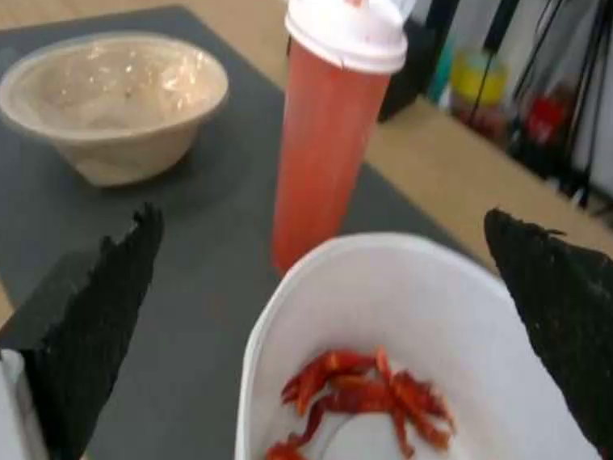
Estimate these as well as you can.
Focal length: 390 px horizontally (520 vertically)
Input: Checking: how far is the surface at column 320, row 402 from the surface at column 402, row 351?
Options: 7.6 cm | 4.6 cm | 12.8 cm | 21.3 cm
Output: 7.6 cm
Input: Checking: how far is the surface at column 597, row 64 from the surface at column 426, row 209?
Options: 346.0 cm | 223.6 cm
Output: 223.6 cm
Input: Checking: how far is the surface at column 459, row 342 from the surface at column 262, row 301?
Options: 9.7 cm | 17.8 cm
Output: 17.8 cm
Input: What is the distance between the camera and the surface at column 320, row 402?
Options: 89.5 cm | 52.1 cm | 30.3 cm
Output: 30.3 cm
Input: Please tell me the depth of the surface at column 241, row 165 as seen from the camera.
Options: 118.1 cm | 48.9 cm | 76.0 cm | 183.5 cm
Output: 48.9 cm
Input: Order the surface at column 597, row 64 and the surface at column 262, row 301 by distance to the camera: which is closest?
Options: the surface at column 262, row 301 | the surface at column 597, row 64
Output: the surface at column 262, row 301
Input: Give me the range from the camera to the surface at column 426, row 209.
Options: 52.2 cm | 74.8 cm
Output: 52.2 cm
Input: Say the depth of the surface at column 402, row 351.
Options: 60.1 cm | 32.7 cm | 17.8 cm
Output: 32.7 cm
